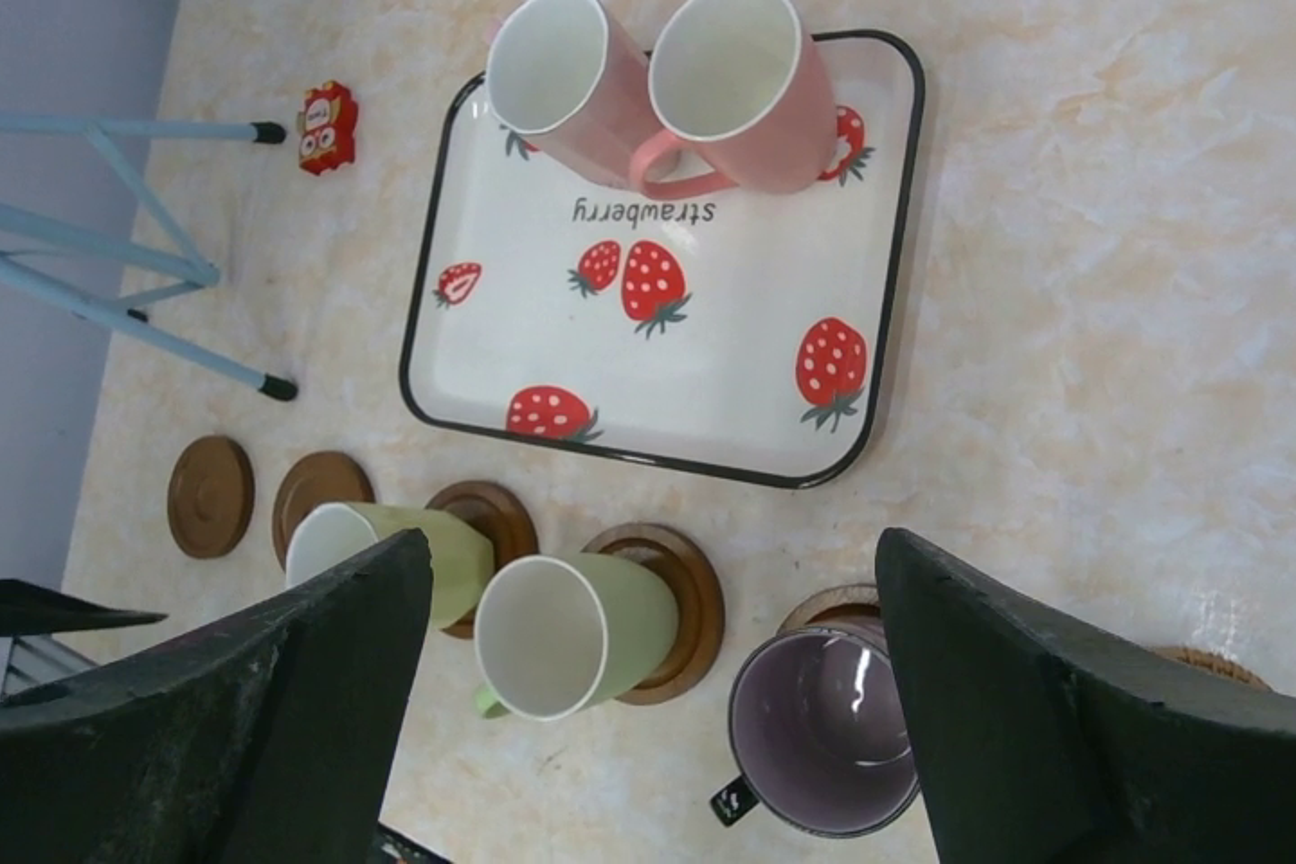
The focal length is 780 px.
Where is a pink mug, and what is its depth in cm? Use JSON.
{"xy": [738, 85], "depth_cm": 40.9}
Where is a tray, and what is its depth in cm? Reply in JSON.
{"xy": [654, 333], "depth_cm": 50.2}
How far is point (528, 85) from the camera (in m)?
0.436
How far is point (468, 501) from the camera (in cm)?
54.8
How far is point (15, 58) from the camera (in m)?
0.731
